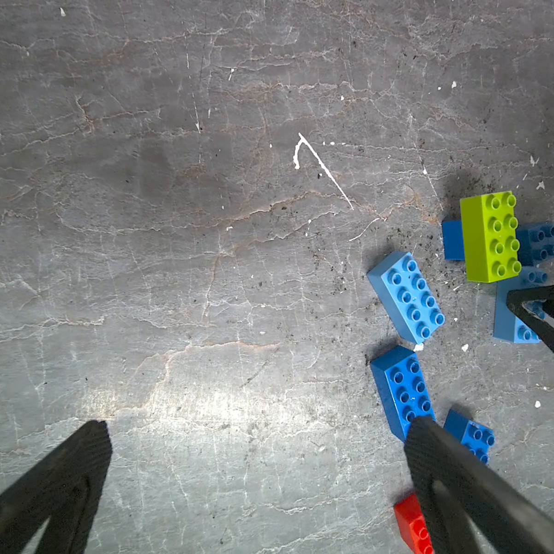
Of the lime-green brick at pixel 487,212 or the small blue brick at pixel 398,281, which would a left-moving sweep hit last?
Answer: The small blue brick
If a pointer landed on the lime-green brick at pixel 487,212 when it was meant for the small blue brick at pixel 398,281, which direction would correct it, right or left?
Answer: Left
On which side should I place a label so it sits over the blue square studded brick at pixel 475,435, right or left?
Answer: Right
Which half of the picture (right or left) would you mask so that the blue square studded brick at pixel 475,435 stays visible?
Answer: Left
